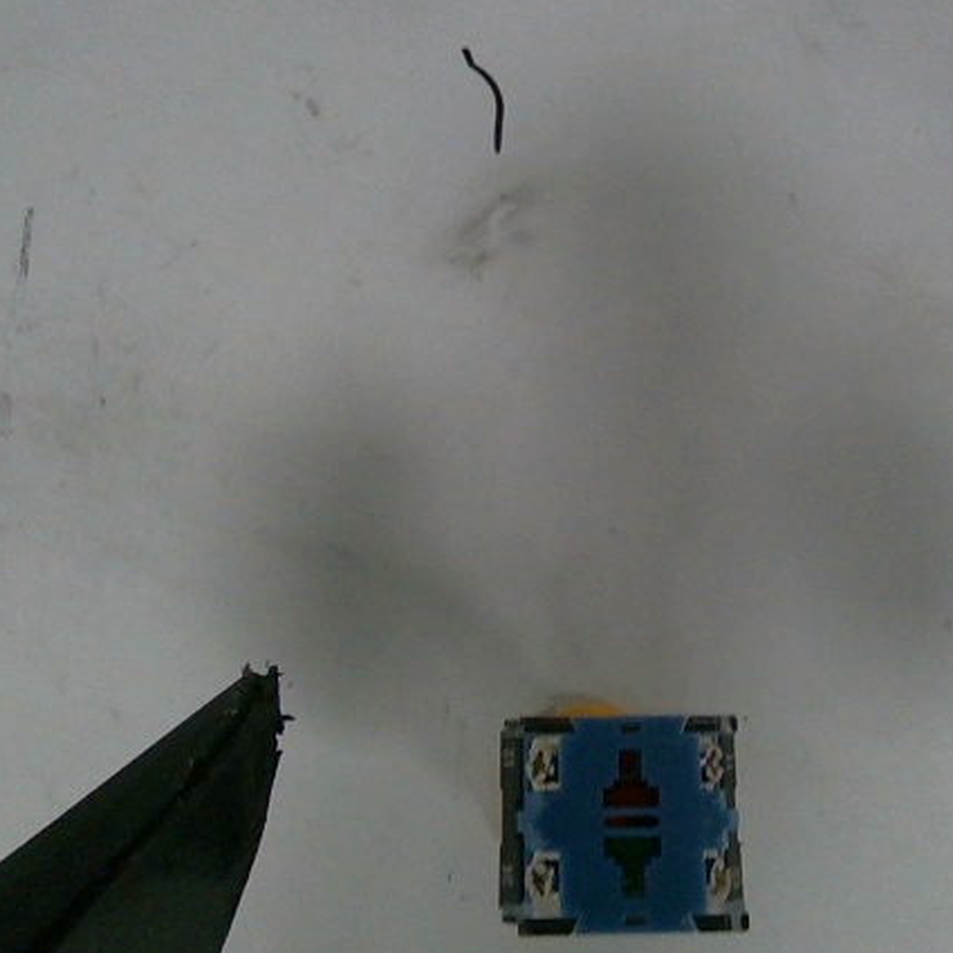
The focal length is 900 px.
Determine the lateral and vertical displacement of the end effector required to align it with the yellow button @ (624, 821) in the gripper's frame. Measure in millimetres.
right by 1 mm / down by 34 mm
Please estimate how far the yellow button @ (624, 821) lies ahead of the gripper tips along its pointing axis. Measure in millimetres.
8 mm
